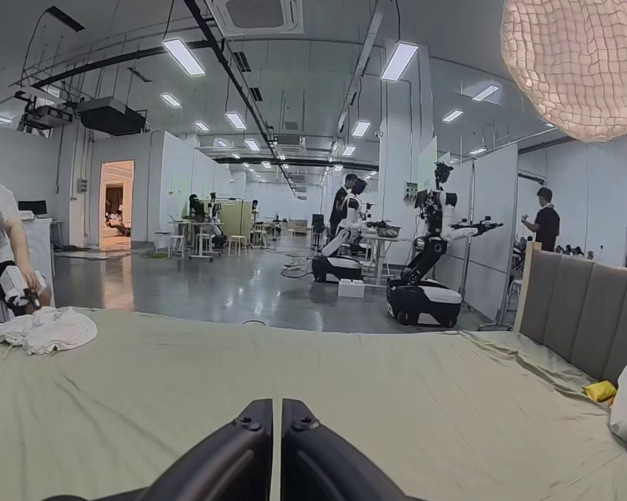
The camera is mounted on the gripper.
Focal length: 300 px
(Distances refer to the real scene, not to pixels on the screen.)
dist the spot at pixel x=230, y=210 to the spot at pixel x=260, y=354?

5.97 metres

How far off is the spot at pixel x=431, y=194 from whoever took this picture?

2.58 metres

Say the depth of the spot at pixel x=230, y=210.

6.37 metres

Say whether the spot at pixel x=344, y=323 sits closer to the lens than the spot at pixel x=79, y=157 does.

yes

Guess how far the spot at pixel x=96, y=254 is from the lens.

4.91 metres

